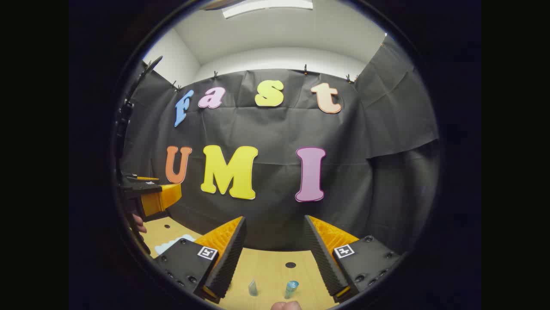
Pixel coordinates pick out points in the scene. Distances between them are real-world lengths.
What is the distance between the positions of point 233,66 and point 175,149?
0.99m

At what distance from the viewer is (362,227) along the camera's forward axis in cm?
68.9

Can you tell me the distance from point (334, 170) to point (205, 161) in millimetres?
750

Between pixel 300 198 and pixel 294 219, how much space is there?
0.464 ft

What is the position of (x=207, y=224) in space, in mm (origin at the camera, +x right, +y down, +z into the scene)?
(-419, 406, 770)

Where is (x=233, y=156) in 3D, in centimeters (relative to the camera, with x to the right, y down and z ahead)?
(-22.2, -7.7, 76.3)

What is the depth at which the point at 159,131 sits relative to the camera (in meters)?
0.88

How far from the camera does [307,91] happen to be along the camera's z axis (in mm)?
772

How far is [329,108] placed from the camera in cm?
75.0

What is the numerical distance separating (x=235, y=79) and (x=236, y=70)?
0.33 m

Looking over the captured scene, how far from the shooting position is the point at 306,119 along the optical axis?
752 mm

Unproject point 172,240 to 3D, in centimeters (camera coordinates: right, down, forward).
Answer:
(-62.4, 50.8, 59.2)

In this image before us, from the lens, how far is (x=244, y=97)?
786 millimetres

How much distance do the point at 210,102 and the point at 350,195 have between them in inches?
42.81

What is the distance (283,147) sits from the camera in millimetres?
744

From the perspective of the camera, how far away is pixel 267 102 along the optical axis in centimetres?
77.7

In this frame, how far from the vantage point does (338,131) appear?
2.346ft

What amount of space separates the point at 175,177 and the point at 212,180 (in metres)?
0.34
